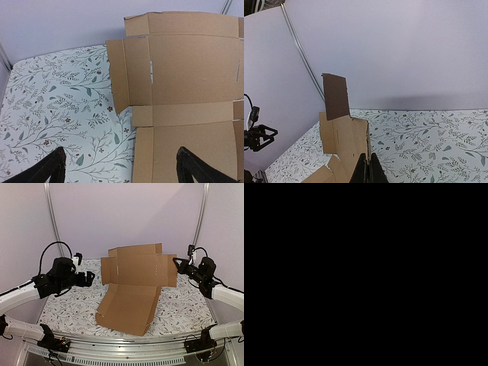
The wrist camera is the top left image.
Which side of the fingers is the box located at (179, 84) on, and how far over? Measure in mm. I'd say 145 mm right.
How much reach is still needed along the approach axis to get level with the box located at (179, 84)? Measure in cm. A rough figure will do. Estimated 22 cm.
